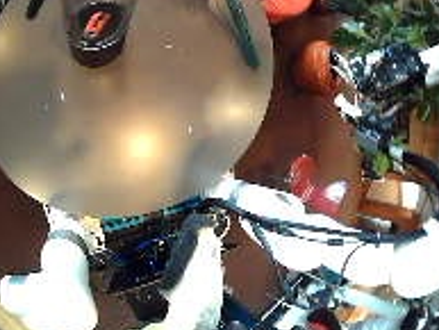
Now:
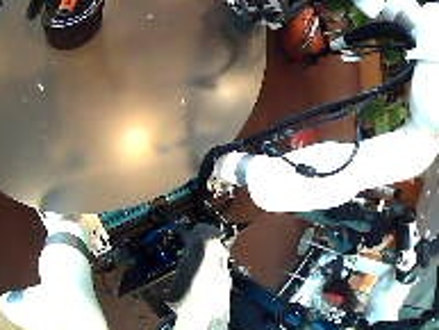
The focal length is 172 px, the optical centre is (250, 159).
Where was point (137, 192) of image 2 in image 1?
[138, 202]
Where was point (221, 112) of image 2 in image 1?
[225, 139]
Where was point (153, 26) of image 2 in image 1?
[171, 52]
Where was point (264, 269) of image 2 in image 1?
[249, 291]
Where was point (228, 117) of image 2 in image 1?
[231, 143]
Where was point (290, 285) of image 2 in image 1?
[273, 311]
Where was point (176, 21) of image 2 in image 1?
[193, 50]
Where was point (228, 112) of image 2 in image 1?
[232, 139]
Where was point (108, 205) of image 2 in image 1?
[109, 211]
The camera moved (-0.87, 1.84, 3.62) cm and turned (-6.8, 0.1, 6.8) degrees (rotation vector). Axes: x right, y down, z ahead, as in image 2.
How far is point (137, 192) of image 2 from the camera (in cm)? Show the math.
Same point in image 1: (138, 202)
Lens distortion: too large to triangulate
Depth ≈ 31.9 cm
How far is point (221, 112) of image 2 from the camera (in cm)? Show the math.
Same point in image 1: (225, 139)
Lens distortion: small
Corrected for the turn = (225, 139) rotated by (6.8, -0.1, -6.8) degrees = (221, 121)
Parallax in y = 121 - 112 = 9 px, too small to triangulate
Depth ≈ 45.0 cm
